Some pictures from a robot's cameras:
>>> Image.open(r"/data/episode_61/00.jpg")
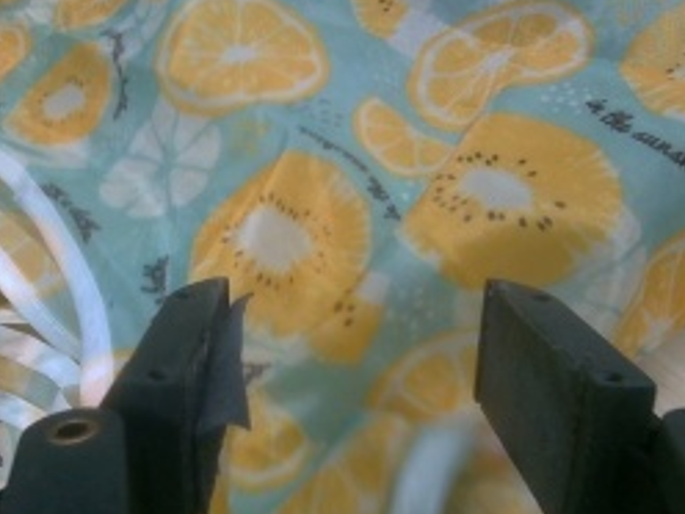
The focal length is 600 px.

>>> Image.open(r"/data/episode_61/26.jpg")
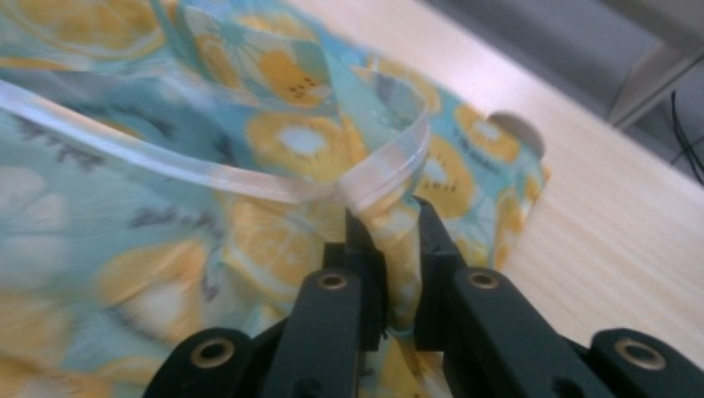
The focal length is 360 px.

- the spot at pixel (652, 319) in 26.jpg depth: 217 mm
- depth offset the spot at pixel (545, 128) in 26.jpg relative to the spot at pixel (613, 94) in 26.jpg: -1336 mm
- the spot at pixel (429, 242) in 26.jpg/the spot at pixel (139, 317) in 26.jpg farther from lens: the spot at pixel (139, 317) in 26.jpg
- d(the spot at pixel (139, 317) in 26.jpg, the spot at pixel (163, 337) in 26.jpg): 11 mm
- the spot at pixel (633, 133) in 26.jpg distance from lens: 1436 mm
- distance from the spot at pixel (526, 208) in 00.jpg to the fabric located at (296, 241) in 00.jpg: 51 mm
